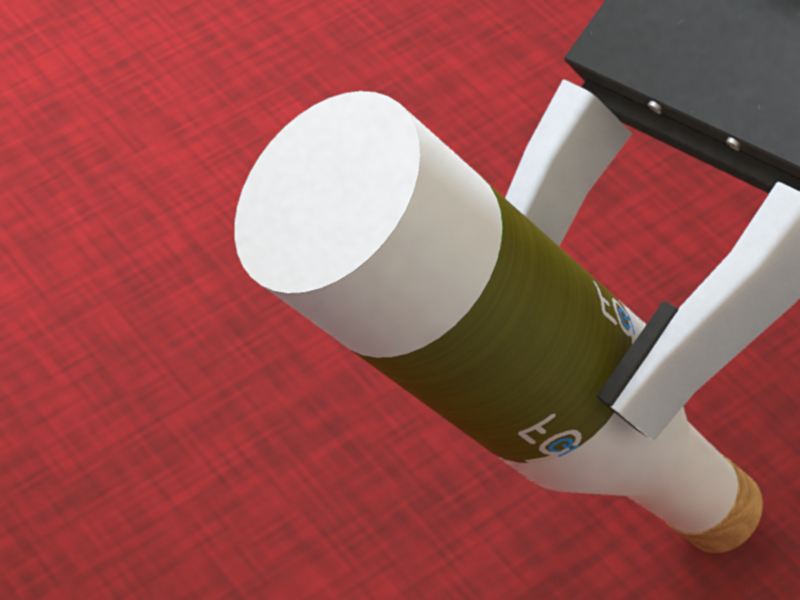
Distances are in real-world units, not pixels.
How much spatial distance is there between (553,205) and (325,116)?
119 millimetres

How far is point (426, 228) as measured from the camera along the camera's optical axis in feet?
1.772

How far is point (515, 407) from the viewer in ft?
1.948

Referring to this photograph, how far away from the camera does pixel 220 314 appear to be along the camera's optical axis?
796 millimetres

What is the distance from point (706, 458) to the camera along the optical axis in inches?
26.71

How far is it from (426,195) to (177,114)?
1.133 ft

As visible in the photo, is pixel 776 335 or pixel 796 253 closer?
pixel 796 253

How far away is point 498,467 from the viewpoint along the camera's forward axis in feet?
2.445

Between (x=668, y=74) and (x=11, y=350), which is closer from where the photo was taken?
(x=668, y=74)

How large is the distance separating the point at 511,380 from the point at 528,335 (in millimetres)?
15

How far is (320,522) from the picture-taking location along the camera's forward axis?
733mm

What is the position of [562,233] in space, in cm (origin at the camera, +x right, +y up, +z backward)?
(5.2, 2.1, -66.8)

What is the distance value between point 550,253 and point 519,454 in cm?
6.5

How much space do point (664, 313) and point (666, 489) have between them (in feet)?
0.284

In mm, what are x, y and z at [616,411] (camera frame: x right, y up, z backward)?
(62, -32, -604)

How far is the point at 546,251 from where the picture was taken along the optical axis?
58.7 centimetres

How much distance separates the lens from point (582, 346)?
0.596 m

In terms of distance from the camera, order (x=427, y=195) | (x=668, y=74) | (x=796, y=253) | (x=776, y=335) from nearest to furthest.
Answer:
1. (x=427, y=195)
2. (x=796, y=253)
3. (x=668, y=74)
4. (x=776, y=335)

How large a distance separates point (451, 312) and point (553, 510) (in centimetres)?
19.2

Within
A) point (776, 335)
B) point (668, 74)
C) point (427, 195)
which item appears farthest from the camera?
point (776, 335)

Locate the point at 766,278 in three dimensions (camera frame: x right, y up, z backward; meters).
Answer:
(0.104, 0.006, -0.596)

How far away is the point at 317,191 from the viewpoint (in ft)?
1.822
